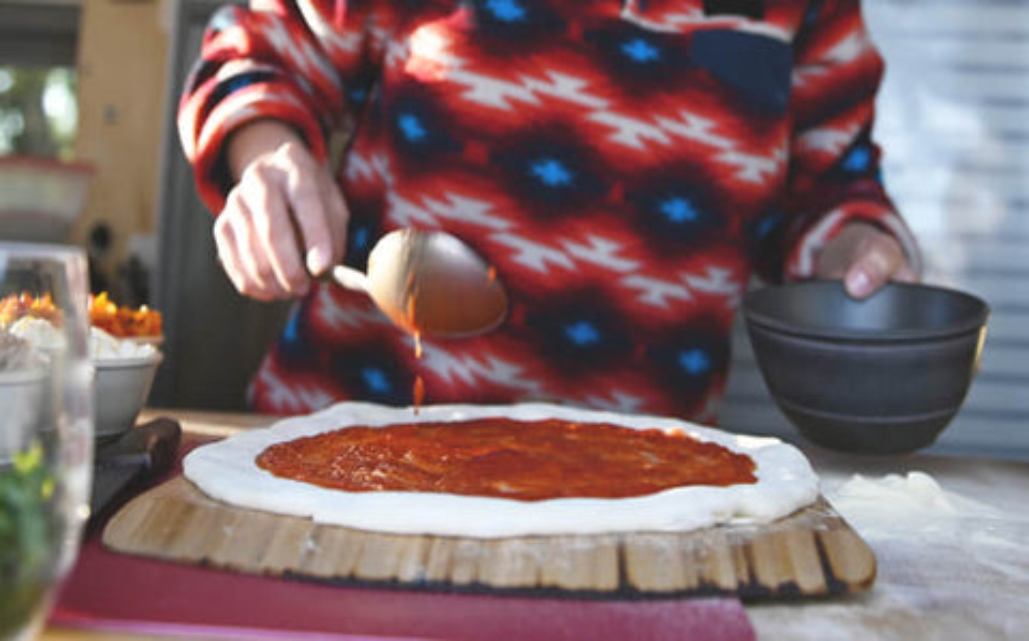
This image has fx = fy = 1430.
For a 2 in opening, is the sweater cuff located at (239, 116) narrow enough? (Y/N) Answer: N
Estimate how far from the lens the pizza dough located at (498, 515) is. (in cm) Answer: about 65.2 cm
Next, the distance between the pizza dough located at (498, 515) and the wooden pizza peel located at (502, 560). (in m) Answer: about 0.030 m
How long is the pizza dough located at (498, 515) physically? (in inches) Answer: about 11.6 in
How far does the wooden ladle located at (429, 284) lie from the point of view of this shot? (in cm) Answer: about 81.3 cm
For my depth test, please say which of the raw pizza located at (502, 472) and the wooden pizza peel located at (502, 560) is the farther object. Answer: the raw pizza
